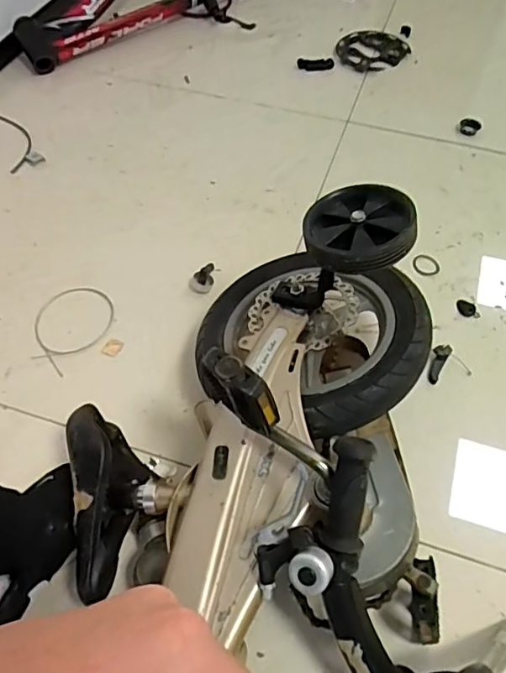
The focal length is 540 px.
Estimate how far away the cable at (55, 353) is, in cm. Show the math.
Edges: (43, 355), (107, 294)
Physical span ≈ 13.1 cm
Apparent span = √((107 - 43)² + (355 - 294)²) = 88 px
Distance = focal length · physical span / apparent span = 540 · 13.1 / 88 = 80.4 cm
